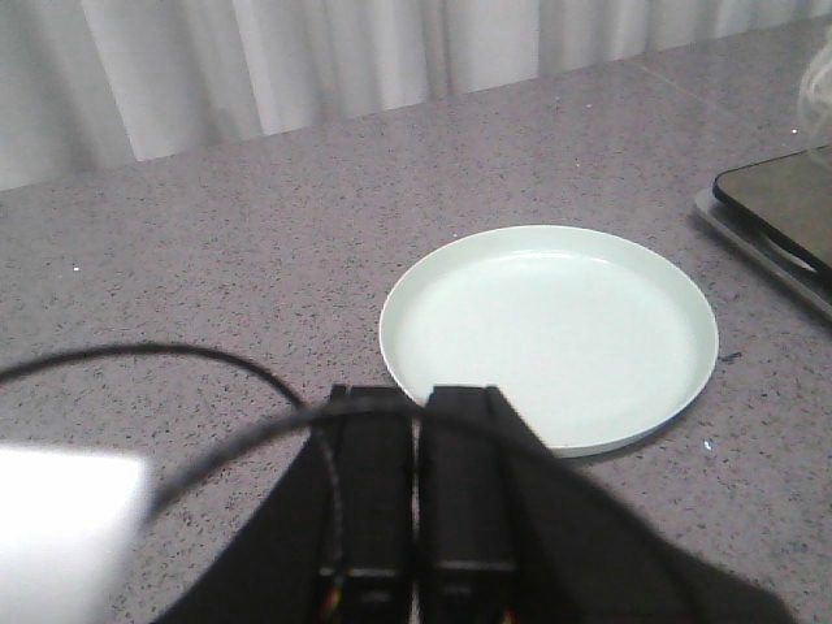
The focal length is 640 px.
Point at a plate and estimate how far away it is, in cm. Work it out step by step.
Pixel: (593, 334)
Edges: (401, 277), (702, 387)
Span in the image = sqrt((702 - 401)^2 + (387 - 277)^2) = 320 px
Physical span ≈ 18.0 cm
Depth = focal length * physical span / span in the image = 640 * 18.0 / 320 = 36.0 cm
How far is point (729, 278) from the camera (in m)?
0.393
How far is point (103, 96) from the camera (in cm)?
60.7
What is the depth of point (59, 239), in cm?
52.4
